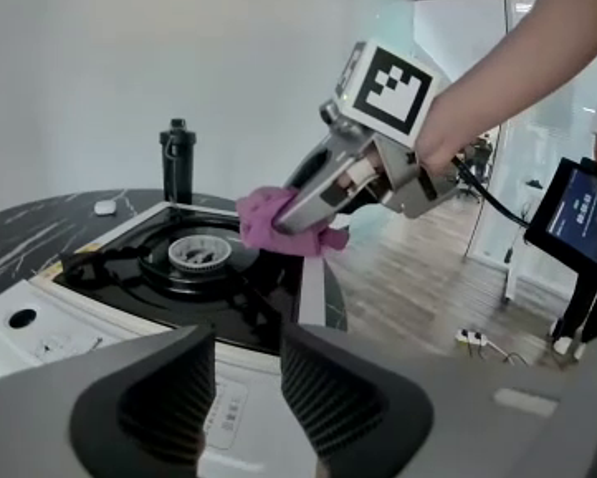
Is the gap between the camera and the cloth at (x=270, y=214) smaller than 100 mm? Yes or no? no
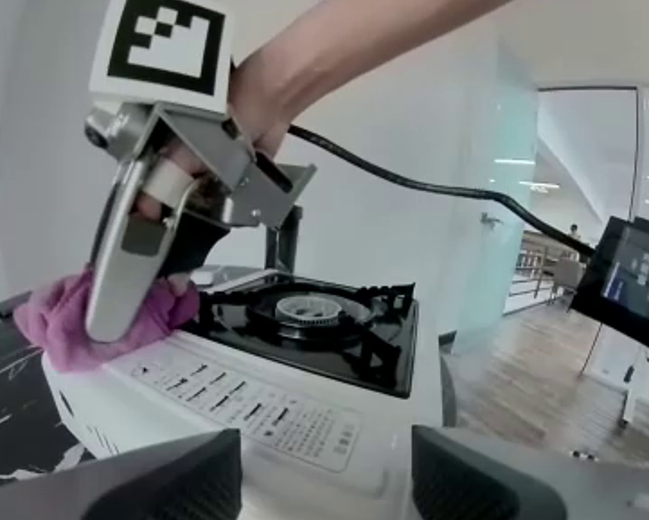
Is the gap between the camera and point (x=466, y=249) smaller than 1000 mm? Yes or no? no
